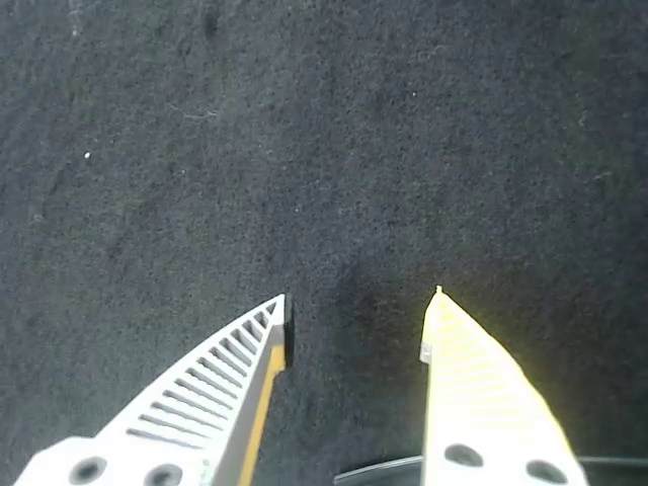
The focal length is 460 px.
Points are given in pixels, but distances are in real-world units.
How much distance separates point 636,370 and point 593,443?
2.3 cm

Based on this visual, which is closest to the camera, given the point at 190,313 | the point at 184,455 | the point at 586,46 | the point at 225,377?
the point at 184,455

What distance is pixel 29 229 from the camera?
0.555 ft

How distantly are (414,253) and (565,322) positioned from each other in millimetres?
44

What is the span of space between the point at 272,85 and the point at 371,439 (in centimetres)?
11.3

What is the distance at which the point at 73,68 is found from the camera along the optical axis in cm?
16.7

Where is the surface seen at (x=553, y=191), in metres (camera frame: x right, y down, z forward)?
(0.066, -0.013, 0.127)

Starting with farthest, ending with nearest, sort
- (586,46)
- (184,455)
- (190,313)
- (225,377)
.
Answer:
1. (190,313)
2. (586,46)
3. (225,377)
4. (184,455)

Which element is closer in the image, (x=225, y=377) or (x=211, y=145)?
(x=225, y=377)

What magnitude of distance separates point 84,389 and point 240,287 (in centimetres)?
6.8

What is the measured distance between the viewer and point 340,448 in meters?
0.138

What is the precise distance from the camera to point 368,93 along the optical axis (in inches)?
5.53

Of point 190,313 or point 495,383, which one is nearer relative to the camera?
point 495,383

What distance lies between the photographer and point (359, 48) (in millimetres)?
142

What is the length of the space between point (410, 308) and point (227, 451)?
7.2 cm

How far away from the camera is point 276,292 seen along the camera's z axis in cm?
14.5

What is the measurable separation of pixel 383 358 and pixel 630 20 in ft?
0.380

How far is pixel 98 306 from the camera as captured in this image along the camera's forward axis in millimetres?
161

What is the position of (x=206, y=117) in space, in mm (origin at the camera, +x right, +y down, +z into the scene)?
(-36, -40, 153)

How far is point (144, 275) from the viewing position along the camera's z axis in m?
0.157

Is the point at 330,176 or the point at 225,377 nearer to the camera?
the point at 225,377

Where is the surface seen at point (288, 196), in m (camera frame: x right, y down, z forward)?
(-0.008, -0.013, 0.145)

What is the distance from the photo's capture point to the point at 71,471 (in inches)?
2.81
